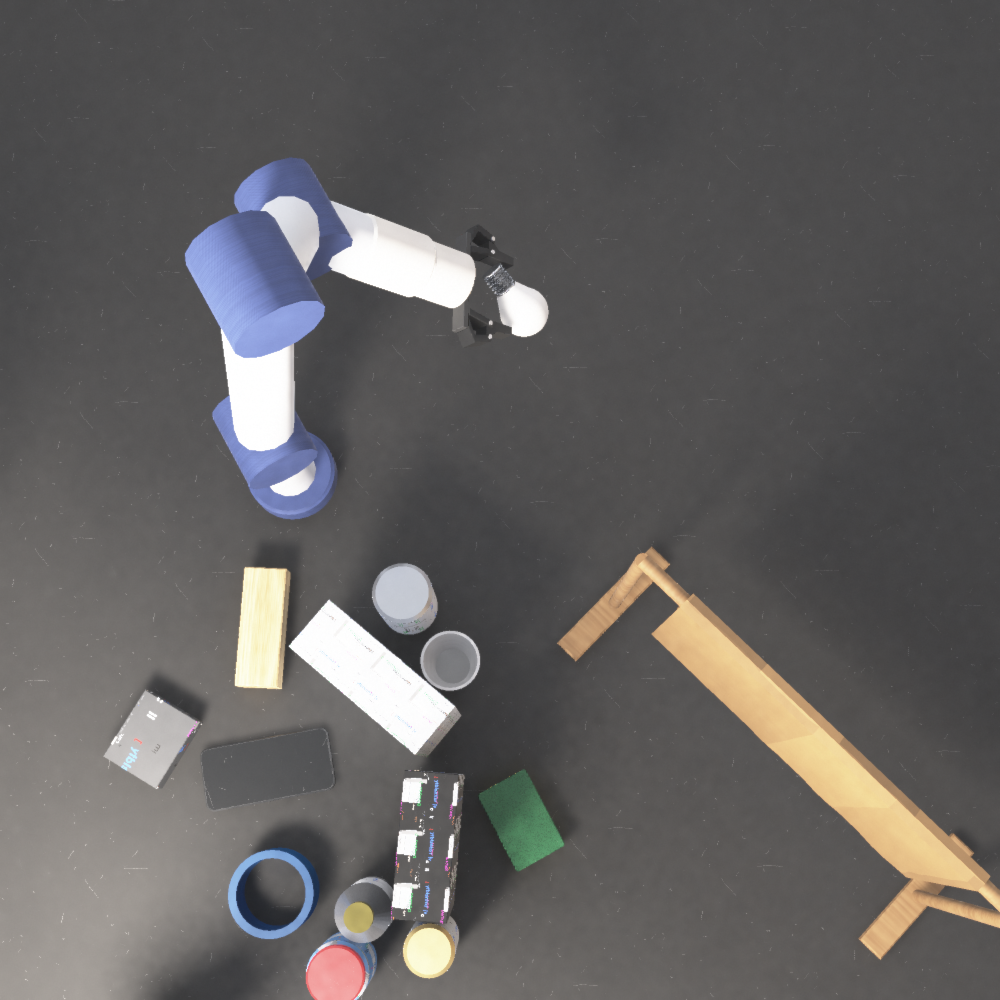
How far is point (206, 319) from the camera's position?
1.574 m

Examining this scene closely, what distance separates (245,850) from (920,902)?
752 millimetres

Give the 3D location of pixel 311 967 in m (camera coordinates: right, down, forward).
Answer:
(-0.193, 0.480, 1.304)

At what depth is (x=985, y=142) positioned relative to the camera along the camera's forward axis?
5.330 feet

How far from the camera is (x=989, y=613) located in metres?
1.497

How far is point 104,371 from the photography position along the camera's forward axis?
1560 millimetres

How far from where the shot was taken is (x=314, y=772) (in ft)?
4.759

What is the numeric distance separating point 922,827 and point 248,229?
774 mm

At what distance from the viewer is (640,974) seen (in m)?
1.412

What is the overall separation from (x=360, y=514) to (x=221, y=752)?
0.318 m

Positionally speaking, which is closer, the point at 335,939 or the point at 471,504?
the point at 335,939

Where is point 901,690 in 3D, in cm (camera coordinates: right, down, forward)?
(46.7, 22.2, 147.8)

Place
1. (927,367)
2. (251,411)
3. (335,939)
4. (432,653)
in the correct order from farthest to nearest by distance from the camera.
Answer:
(927,367)
(432,653)
(335,939)
(251,411)

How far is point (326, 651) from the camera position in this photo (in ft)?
4.183

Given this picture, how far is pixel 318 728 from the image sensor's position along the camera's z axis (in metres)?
1.462

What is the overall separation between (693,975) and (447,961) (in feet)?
0.990

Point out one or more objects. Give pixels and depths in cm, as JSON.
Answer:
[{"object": "can", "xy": [405, 598], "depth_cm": 137.8}, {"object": "box", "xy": [153, 739], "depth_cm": 143.9}]

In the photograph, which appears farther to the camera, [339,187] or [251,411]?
[339,187]
